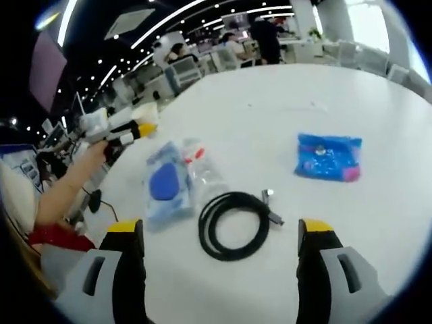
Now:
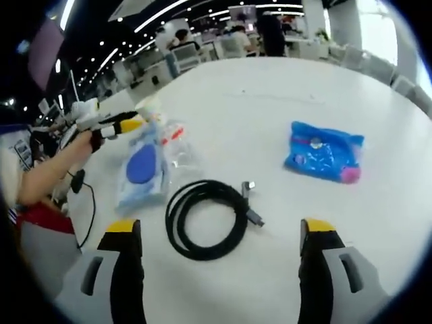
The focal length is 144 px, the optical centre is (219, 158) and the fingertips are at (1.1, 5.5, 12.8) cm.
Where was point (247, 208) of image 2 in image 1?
[268, 211]
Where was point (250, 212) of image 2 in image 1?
[271, 214]
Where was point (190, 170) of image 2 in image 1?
[215, 185]
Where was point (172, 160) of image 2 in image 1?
[201, 178]
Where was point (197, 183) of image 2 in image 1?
[223, 196]
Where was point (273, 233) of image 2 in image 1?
[293, 229]
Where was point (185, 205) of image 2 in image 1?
[214, 215]
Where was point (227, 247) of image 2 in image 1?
[254, 246]
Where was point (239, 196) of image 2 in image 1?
[260, 202]
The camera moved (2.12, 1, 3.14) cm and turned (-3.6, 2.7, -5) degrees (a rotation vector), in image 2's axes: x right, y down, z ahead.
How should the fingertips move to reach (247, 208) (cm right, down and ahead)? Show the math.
In image 1: (268, 211)
Lens distortion: small
With the camera's turn undone = (268, 211) rotated by (3.6, -2.7, 5) degrees = (255, 204)
Disparity in x = 255 - 247 = 8 px, too small to triangulate
Depth by eye: about 15.3 cm
Right of the camera: about 3.2 cm
Down from the camera: about 5.5 cm
From the fingertips = (right, down, depth) - fingertips = (3.2, 5.5, 15.3) - (1.1, 5.5, 12.8) = (2.1, 0.0, 2.5) cm
Is that point where the fingertips would close? no
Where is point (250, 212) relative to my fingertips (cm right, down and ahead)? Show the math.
In image 1: (271, 214)
Lens distortion: small
With the camera's turn undone = (271, 214) rotated by (3.6, -2.7, 5) degrees = (258, 207)
Disparity in x = 258 - 250 = 8 px, too small to triangulate
Depth by eye: about 14.8 cm
Right of the camera: about 3.4 cm
Down from the camera: about 5.9 cm
From the fingertips = (right, down, depth) - fingertips = (3.4, 5.9, 14.8) - (1.1, 5.5, 12.8) = (2.3, 0.4, 2.0) cm
Is that point where the fingertips would close? no
